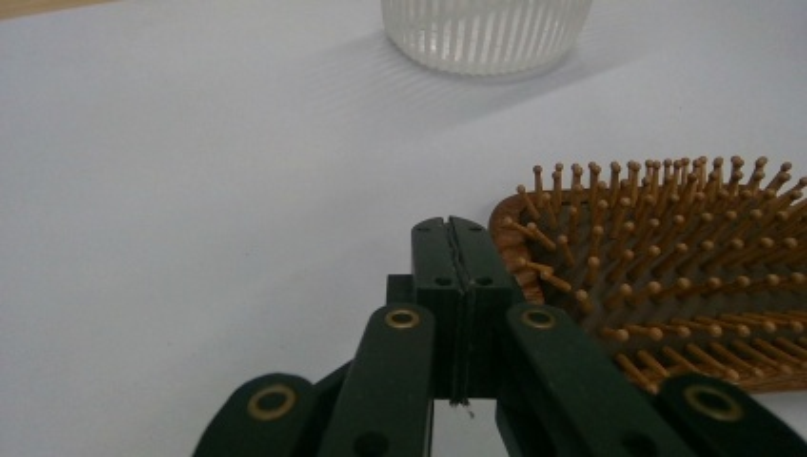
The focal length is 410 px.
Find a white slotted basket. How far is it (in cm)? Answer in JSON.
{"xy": [472, 37], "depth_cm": 21.6}
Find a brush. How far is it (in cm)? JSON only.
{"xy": [659, 248], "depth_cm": 11.9}
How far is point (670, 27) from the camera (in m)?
0.288
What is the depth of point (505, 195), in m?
0.186
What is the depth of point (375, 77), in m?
0.239
